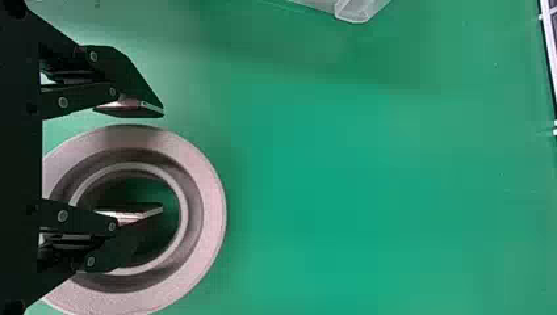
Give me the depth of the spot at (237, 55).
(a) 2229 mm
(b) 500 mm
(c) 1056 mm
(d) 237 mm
(d)
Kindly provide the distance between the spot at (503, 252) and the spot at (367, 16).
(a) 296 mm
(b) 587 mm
(a)
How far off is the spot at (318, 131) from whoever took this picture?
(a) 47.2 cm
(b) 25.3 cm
(b)
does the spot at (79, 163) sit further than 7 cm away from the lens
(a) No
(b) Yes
(b)
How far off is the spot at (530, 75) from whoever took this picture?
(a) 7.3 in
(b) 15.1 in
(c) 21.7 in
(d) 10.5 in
(b)
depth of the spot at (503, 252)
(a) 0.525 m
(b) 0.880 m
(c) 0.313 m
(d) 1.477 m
(c)
